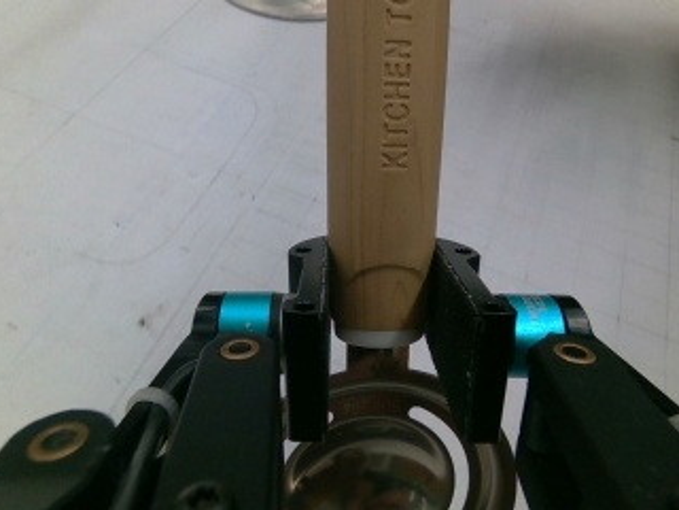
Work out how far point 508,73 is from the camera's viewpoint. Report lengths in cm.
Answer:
approx. 33.0 cm
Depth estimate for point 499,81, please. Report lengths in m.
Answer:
approx. 0.324 m
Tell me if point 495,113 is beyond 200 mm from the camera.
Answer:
yes
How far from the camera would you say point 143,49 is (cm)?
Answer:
approx. 31.0 cm
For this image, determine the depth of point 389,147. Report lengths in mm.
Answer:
approx. 87 mm
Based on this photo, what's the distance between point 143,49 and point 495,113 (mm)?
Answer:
approx. 241 mm
